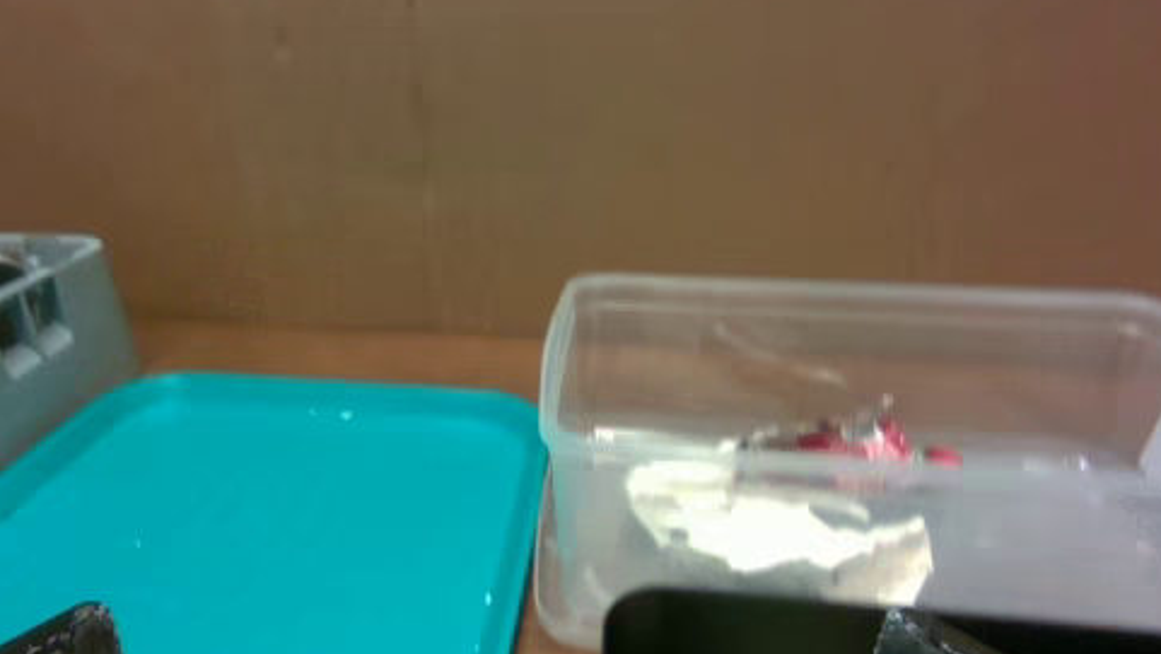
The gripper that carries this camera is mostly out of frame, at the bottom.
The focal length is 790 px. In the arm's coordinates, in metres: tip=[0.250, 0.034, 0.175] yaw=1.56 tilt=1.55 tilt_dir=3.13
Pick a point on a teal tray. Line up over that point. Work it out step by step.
Teal tray: at (288, 520)
Spot straight below the gripper: below the image
Offset right in the image ≈ -0.115 m
Offset up in the image ≈ 0.269 m
Image right, in the arm's axes = (cos(yaw), sin(yaw)) = (cos(1.56), sin(1.56)) = (0.011, 1.000)
Image up, in the arm's axes = (-sin(yaw), cos(yaw)) = (-1.000, 0.011)
Move = offset right · image right + offset up · image up = -0.115 · (0.011, 1.000) + 0.269 · (-1.000, 0.011) = (-0.270, -0.112) m
Target = tip + move = (0.250, 0.034) + (-0.270, -0.112) = (-0.020, -0.078) m
Distance to move = √((-0.270)² + (-0.112)²) = 0.292 m
Lined up to begin with (within 0.02 m)? 0.292 ≥ 0.02, so no
